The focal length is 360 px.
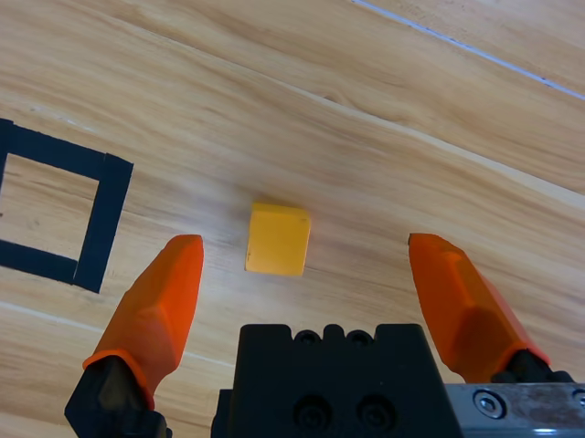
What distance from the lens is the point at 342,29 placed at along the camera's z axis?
0.798 feet

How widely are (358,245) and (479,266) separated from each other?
0.101 metres

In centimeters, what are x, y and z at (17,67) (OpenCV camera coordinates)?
(-18.1, -10.5, 23.4)

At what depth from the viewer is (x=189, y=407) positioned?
0.292 metres

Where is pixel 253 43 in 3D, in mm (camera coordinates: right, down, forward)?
(-26, -124, 241)

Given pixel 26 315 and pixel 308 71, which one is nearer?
pixel 308 71

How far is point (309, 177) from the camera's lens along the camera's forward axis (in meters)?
0.262

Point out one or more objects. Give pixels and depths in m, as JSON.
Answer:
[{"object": "yellow cube", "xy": [277, 238], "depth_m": 0.229}, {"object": "tape square", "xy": [102, 222], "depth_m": 0.258}]

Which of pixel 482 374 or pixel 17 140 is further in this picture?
pixel 17 140

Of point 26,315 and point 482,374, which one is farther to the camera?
point 26,315

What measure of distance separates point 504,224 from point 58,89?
0.339 meters

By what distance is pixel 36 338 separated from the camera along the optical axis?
27.1cm

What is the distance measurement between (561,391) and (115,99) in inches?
10.72

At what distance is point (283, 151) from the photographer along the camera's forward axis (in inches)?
10.12

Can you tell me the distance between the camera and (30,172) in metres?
0.247

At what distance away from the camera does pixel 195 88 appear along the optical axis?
9.62 inches

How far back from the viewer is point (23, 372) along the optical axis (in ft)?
0.906

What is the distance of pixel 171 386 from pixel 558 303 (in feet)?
1.076
